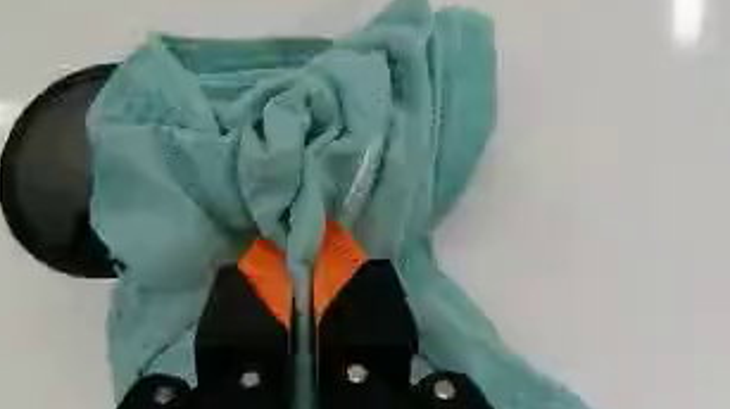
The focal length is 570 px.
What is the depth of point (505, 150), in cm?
22.5
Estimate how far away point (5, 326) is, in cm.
21.4
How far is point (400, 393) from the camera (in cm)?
12.9
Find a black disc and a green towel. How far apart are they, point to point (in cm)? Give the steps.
Black disc: at (46, 155), depth ≈ 23.1 cm
Green towel: at (224, 139), depth ≈ 17.1 cm
Difference across the image ≈ 8.0 cm
Depth difference = 23.1 − 17.1 = 6.0 cm
Straight-line distance = √(difference across the image² + depth difference²) = √(8.0² + 6.0²) = 10.0 cm
